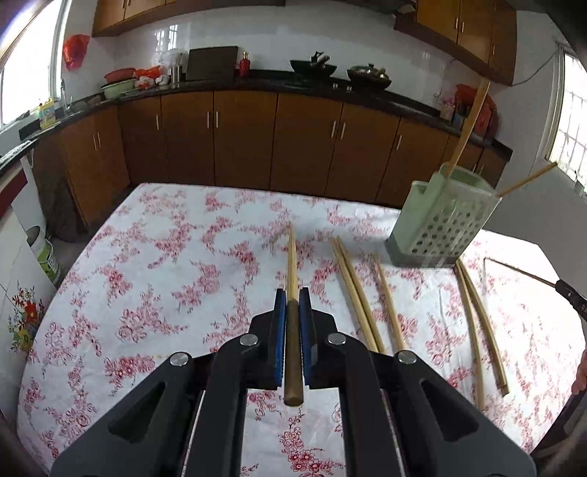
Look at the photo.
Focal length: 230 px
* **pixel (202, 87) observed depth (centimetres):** 104.1
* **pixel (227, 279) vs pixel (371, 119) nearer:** pixel (227, 279)
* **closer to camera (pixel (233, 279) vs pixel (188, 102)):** pixel (233, 279)
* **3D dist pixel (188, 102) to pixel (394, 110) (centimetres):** 125.0
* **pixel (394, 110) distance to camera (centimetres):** 111.5
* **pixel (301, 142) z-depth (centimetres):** 128.9
